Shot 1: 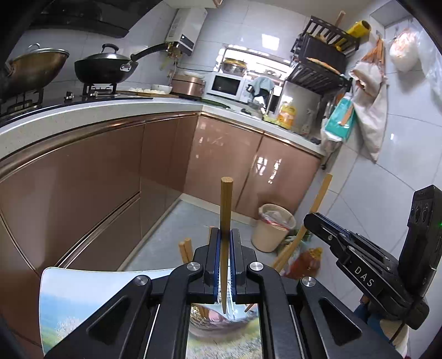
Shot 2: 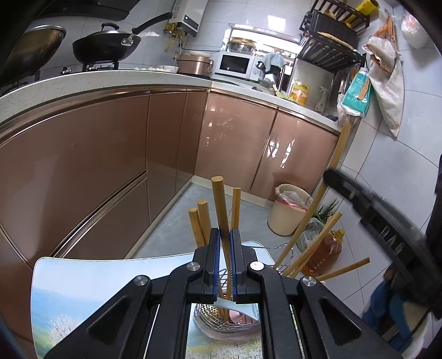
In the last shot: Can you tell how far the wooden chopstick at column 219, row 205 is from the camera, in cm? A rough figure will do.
11 centimetres
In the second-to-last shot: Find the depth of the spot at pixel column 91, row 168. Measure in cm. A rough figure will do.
36 centimetres
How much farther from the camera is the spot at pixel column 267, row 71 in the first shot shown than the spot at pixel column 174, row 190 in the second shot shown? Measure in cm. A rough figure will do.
38 centimetres
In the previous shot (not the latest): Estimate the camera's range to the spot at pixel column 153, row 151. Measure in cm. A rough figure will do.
68 centimetres
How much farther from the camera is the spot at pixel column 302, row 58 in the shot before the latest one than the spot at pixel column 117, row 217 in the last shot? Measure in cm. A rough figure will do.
22 centimetres
